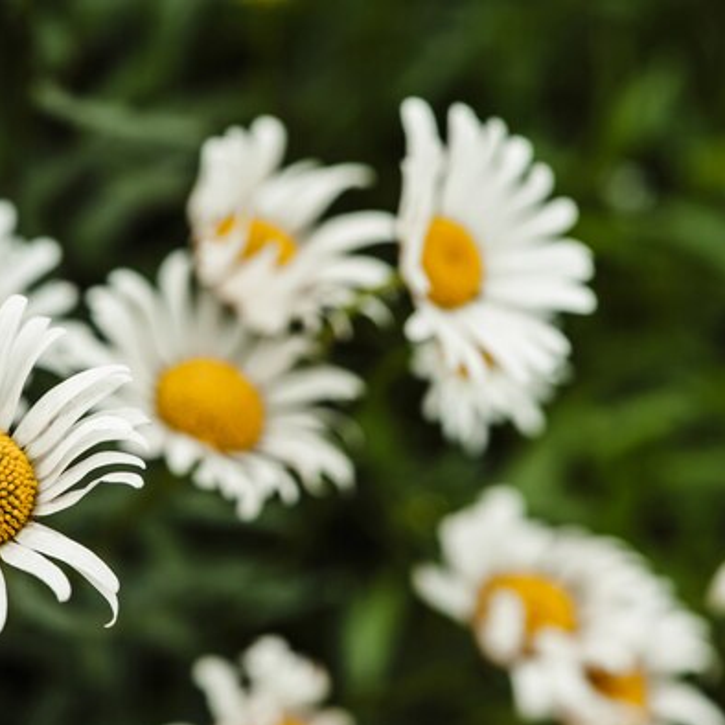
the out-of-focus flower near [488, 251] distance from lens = 34.4 centimetres
